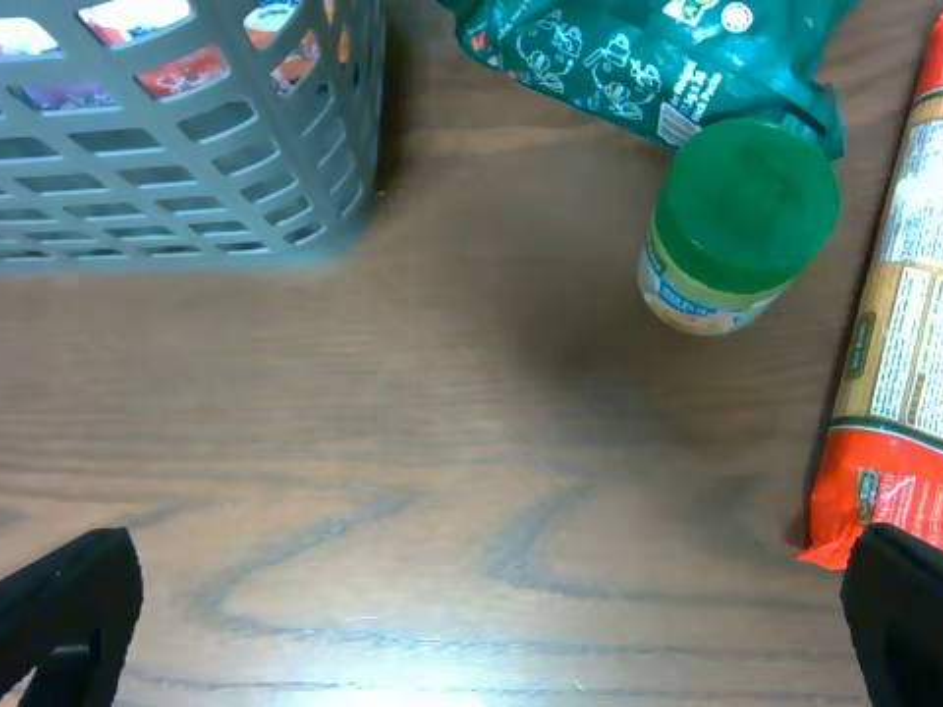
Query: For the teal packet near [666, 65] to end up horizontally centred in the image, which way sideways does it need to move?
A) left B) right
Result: A) left
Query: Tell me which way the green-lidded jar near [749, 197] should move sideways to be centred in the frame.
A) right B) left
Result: B) left
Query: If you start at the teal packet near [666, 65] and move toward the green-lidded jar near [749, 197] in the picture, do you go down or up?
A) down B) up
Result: A) down
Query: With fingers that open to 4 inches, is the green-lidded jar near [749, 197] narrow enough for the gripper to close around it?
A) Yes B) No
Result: A) Yes
